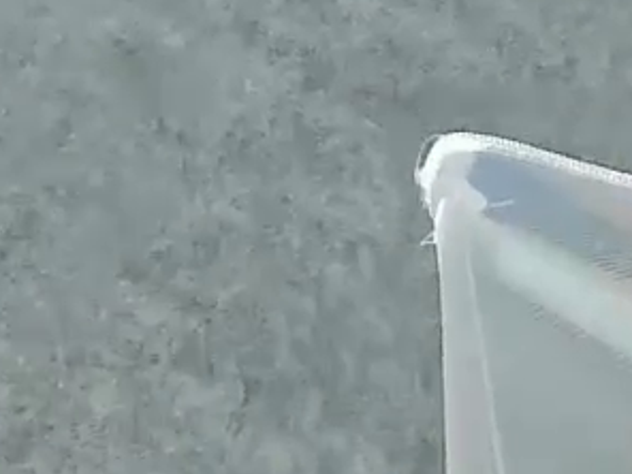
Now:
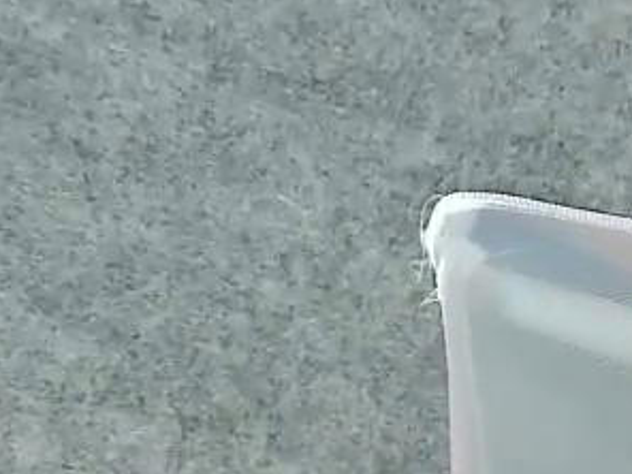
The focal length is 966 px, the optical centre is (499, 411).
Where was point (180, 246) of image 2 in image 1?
[258, 230]
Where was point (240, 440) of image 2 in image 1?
[294, 407]
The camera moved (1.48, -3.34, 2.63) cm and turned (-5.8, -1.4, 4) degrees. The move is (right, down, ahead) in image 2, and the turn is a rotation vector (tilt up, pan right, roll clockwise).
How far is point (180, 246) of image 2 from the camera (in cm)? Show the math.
Match in image 1: (258, 230)
Lens distortion: small
With the camera's turn undone = (258, 230) rotated by (5.8, 1.4, -4) degrees = (262, 145)
Parallax in y = 145 - 246 = -101 px
Pixels from centre = 145 - 411 = -266 px
Depth = (focal length × move down - pixels from centre × move ahead) / parallax = (966 × (-3.34) - (-266) × 2.63) / (-101) = (-3226.44 - (-699.58)) / (-101) = -2526.86 / (-101) = 25.0 cm
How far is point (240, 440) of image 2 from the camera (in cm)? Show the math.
Match in image 1: (294, 407)
Lens distortion: small
With the camera's turn undone = (294, 407) rotated by (5.8, 1.4, -4) degrees = (314, 323)
Parallax in y = 323 - 440 = -117 px
Pixels from centre = 323 - 411 = -88 px
Depth = (focal length × move down - pixels from centre × move ahead) / parallax = (966 × (-3.34) - (-88) × 2.63) / (-117) = (-3226.44 - (-231.44)) / (-117) = -2995 / (-117) = 25.6 cm
